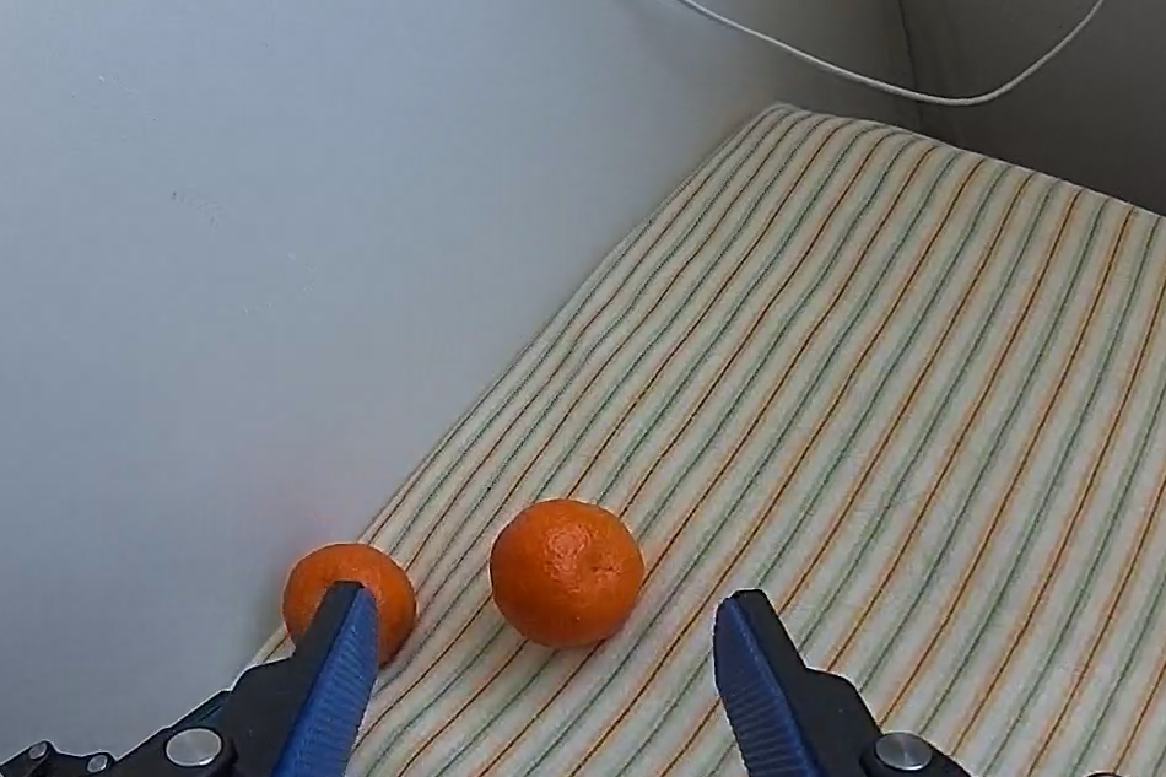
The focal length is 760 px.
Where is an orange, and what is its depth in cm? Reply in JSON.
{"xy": [568, 568], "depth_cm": 17.0}
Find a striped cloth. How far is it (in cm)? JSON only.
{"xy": [1046, 463], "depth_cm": 15.2}
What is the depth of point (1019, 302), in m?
0.178
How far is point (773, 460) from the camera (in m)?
0.190
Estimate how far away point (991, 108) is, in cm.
31.4
